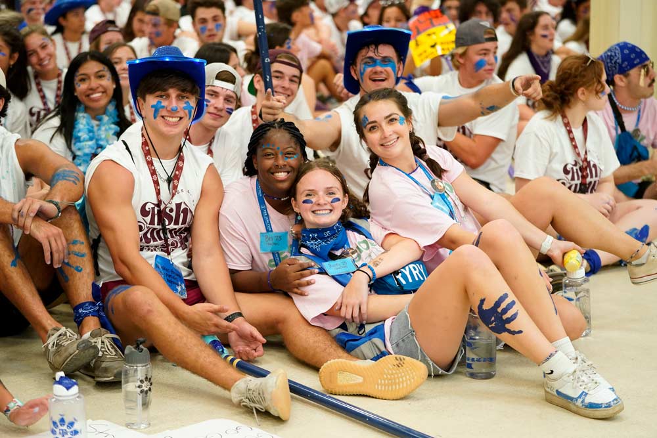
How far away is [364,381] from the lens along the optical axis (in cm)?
289

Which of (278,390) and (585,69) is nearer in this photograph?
(278,390)

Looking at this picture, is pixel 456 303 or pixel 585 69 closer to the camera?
pixel 456 303

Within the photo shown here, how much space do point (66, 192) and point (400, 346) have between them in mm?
1416

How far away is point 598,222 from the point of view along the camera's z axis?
3.73 m

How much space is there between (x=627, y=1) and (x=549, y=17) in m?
0.70

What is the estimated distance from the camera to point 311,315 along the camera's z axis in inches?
127

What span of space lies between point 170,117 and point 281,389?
4.06 ft

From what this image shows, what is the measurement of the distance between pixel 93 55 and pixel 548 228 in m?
2.54

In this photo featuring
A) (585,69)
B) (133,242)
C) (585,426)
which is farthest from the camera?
(585,69)

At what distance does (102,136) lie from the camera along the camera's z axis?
4.20 meters

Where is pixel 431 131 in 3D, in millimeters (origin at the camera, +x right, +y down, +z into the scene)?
(531, -448, 4281)

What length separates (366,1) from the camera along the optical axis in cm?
955

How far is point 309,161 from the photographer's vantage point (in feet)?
11.2

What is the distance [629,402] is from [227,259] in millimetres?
1629

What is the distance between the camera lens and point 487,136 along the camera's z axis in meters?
4.96

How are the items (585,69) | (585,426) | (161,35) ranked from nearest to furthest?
(585,426) → (585,69) → (161,35)

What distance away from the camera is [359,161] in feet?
13.7

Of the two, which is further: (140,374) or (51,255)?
(51,255)

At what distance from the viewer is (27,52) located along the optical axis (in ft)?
16.1

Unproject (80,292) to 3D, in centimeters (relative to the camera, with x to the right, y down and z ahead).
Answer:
(-95, 28, 320)

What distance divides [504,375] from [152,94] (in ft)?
5.72

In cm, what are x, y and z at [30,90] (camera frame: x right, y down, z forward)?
(-177, -76, 497)
